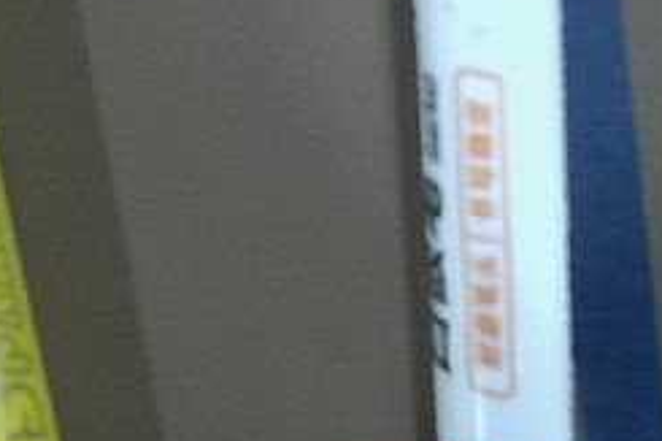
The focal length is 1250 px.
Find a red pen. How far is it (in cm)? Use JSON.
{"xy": [487, 334], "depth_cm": 13.0}
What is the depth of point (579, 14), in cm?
13.9
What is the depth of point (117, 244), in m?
0.144
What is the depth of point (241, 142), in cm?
14.2
